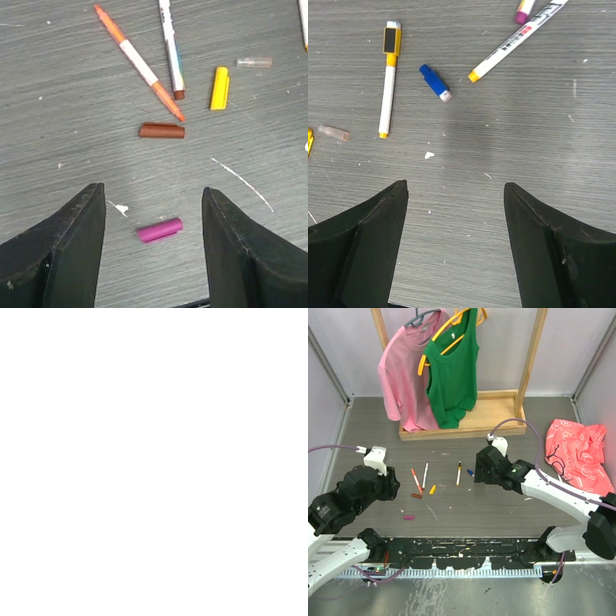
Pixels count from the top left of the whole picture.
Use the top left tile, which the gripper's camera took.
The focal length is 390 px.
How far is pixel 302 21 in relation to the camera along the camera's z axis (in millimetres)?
384

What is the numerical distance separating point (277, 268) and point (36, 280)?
1.69 inches

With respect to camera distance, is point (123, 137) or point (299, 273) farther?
point (123, 137)

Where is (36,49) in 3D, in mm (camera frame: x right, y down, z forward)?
(-110, -98, 368)

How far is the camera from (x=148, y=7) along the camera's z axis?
0.378 m

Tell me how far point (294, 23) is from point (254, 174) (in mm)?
157

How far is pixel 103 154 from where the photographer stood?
36.7cm

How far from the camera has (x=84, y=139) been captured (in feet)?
1.202

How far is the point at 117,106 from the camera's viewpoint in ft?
1.215

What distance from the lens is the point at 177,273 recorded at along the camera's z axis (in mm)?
366

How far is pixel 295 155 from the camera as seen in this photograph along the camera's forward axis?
0.381 metres

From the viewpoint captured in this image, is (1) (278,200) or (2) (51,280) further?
(1) (278,200)

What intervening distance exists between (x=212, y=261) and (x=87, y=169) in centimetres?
25.9

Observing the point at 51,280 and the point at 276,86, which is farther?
the point at 276,86

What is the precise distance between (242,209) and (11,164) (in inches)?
8.62

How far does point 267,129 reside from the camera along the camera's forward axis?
1.246 feet

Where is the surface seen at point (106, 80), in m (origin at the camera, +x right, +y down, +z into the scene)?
(-0.044, -0.069, 0.371)
